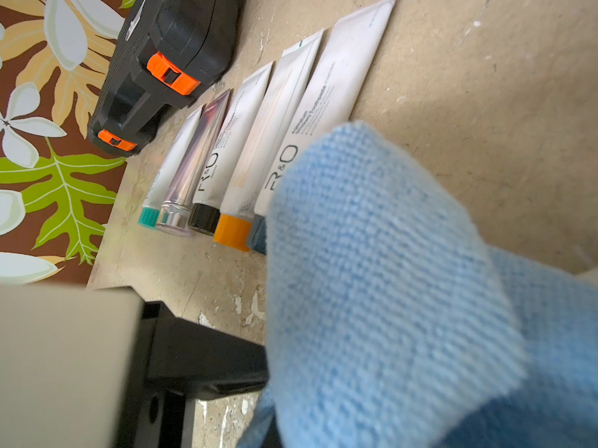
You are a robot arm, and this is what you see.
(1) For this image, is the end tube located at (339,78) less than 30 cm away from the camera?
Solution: yes
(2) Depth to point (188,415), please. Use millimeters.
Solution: 120 mm
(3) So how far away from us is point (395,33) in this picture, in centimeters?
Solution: 15.2 cm
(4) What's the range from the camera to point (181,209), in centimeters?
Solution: 24.4 cm
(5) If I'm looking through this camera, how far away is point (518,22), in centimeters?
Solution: 10.8 cm
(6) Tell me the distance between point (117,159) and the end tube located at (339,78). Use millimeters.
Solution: 626 mm
